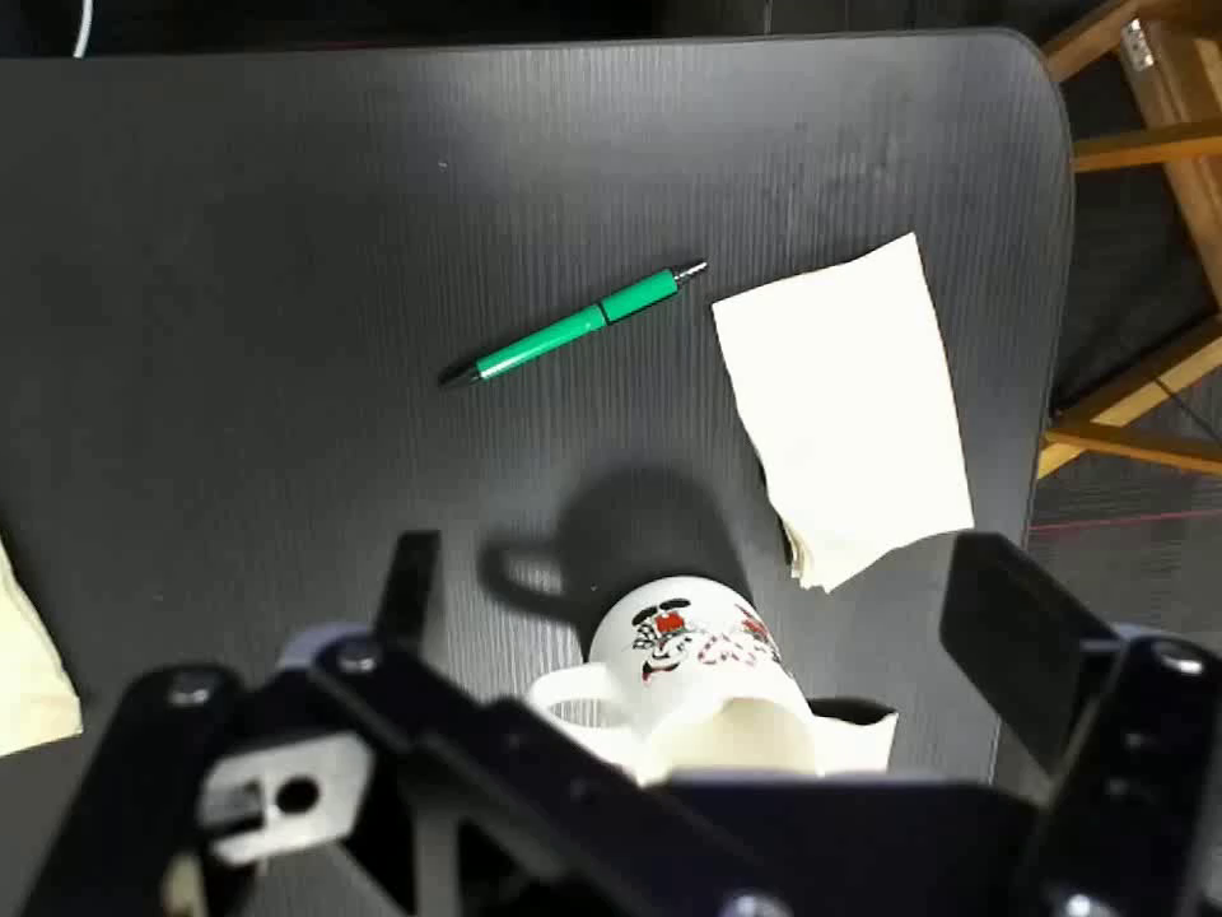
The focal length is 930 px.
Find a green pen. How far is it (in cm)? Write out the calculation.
Position in the image: (642, 294)
Endpoints: (443, 386), (706, 265)
Size in pixels = √((706 - 443)² + (386 - 265)²) = 289 px
Physical size ≈ 13.7 cm
Distance = focal length · physical size / size in pixels = 930 · 13.7 / 289 = 44.1 cm
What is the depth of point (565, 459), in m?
0.47
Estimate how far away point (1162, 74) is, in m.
1.17
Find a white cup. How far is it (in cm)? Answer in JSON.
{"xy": [688, 676], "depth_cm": 42.1}
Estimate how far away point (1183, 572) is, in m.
1.47
